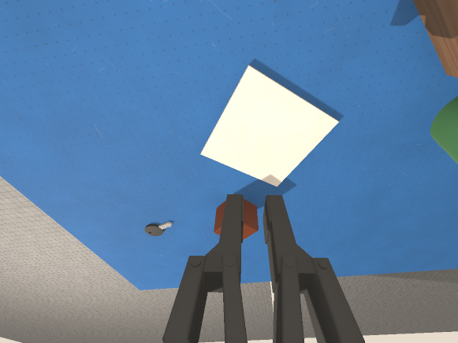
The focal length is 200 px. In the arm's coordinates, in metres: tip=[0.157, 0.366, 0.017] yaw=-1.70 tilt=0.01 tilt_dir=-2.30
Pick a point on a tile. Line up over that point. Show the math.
Tile: at (266, 129)
Going straight down, the gripper lands at: (249, 137)
Error right in the picture ≈ 0.017 m
Error up in the picture ≈ 0.009 m
Picture right, in the arm's axes = (cos(yaw), sin(yaw)) = (cos(-1.70), sin(-1.70)) = (-0.129, -0.992)
Picture up, in the arm's axes = (-sin(yaw), cos(yaw)) = (0.992, -0.129)
Move = error right * picture right + error up * picture up = 0.017 * (-0.129, -0.992) + 0.009 * (0.992, -0.129) = (0.007, -0.018) m
New position = tip + move = (0.157, 0.366) + (0.007, -0.018) = (0.164, 0.348) m
Length of the move = sqrt(0.007^2 + (-0.018)^2) = 0.019 m
Lined up to begin with (within 0.02 m)? 0.019 < 0.02, so yes
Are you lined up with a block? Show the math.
Block: at (457, 19)
Going straight down, the gripper lands at: (249, 137)
Error right in the picture ≈ 0.127 m
Error up in the picture ≈ 0.101 m
Picture right, in the arm's axes = (cos(yaw), sin(yaw)) = (cos(-1.70), sin(-1.70)) = (-0.129, -0.992)
Picture up, in the arm's axes = (-sin(yaw), cos(yaw)) = (0.992, -0.129)
Move = error right * picture right + error up * picture up = 0.127 * (-0.129, -0.992) + 0.101 * (0.992, -0.129) = (0.084, -0.139) m
New position = tip + move = (0.157, 0.366) + (0.084, -0.139) = (0.241, 0.227) m
Length of the move = sqrt(0.084^2 + (-0.139)^2) = 0.162 m
Lined up (within 0.02 m)? 0.162 >= 0.02, so no
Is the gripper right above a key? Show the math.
Key: at (157, 229)
Going straight down, the gripper lands at: (249, 137)
Error right in the picture ≈ -0.129 m
Error up in the picture ≈ -0.164 m
Picture right, in the arm's axes = (cos(yaw), sin(yaw)) = (cos(-1.70), sin(-1.70)) = (-0.129, -0.992)
Picture up, in the arm's axes = (-sin(yaw), cos(yaw)) = (0.992, -0.129)
Move = error right * picture right + error up * picture up = -0.129 * (-0.129, -0.992) + (-0.164) * (0.992, -0.129) = (-0.146, 0.149) m
New position = tip + move = (0.157, 0.366) + (-0.146, 0.149) = (0.011, 0.515) m
Length of the move = sqrt((-0.146)^2 + 0.149^2) = 0.209 m
Lined up (within 0.02 m)? 0.209 >= 0.02, so no
